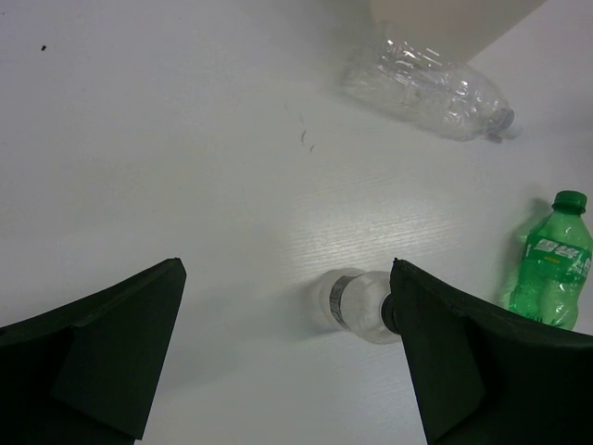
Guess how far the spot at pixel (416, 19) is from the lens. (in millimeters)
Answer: about 369mm
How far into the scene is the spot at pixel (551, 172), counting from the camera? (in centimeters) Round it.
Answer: about 45cm
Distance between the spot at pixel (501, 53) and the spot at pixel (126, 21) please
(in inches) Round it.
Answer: about 18in
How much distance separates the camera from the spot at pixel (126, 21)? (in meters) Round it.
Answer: about 0.39m
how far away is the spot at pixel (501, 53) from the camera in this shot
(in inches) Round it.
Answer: about 18in
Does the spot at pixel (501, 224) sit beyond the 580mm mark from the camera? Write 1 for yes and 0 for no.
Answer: 0
